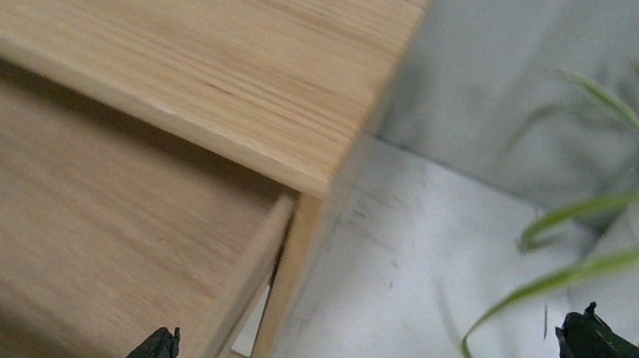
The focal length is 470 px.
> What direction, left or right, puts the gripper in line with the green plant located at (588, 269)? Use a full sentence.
Relative to my fingers, the green plant located at (588, 269) is on my right.
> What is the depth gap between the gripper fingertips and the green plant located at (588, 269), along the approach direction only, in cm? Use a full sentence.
The approach-axis offset between the TCP and the green plant located at (588, 269) is 21.2 cm.
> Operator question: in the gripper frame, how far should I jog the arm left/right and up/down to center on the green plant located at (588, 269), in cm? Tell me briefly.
Go 20.1 cm to the right and 13.5 cm down.
